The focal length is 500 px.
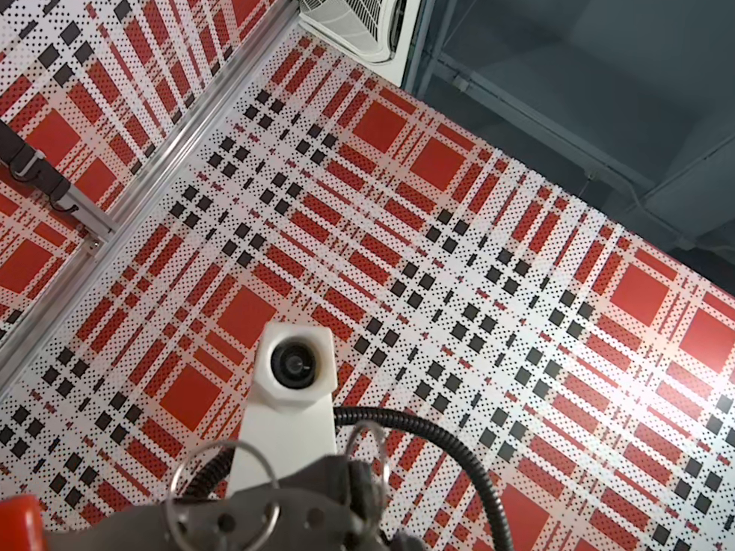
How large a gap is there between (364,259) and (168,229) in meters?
0.32

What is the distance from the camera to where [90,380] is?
72.8 cm

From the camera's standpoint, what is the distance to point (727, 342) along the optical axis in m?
0.82

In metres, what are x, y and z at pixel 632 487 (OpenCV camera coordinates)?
(0.367, 0.280, 0.755)

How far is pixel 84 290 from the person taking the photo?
756 mm

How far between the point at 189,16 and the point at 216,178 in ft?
0.76

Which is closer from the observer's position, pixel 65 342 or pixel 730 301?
pixel 65 342

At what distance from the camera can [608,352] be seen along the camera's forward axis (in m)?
0.80

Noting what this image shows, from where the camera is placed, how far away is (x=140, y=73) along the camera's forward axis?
25.85 inches

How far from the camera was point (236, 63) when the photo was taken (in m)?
0.84

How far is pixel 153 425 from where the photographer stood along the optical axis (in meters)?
0.72

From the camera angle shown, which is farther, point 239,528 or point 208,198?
point 208,198

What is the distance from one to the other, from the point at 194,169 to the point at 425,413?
0.52 meters

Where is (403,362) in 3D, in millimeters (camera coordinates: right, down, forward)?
(50, 123, 770)

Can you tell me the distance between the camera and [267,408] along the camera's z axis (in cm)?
20.9

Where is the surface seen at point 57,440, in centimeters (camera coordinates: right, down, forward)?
(-46.5, 23.1, 70.5)

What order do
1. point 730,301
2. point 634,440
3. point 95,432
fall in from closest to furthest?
point 95,432 < point 634,440 < point 730,301

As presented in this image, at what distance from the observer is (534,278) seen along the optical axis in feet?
2.67

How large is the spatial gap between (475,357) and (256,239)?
0.38 metres

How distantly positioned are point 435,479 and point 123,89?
0.66 m

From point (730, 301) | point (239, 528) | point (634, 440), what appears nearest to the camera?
point (239, 528)

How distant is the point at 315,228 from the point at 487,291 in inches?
11.09
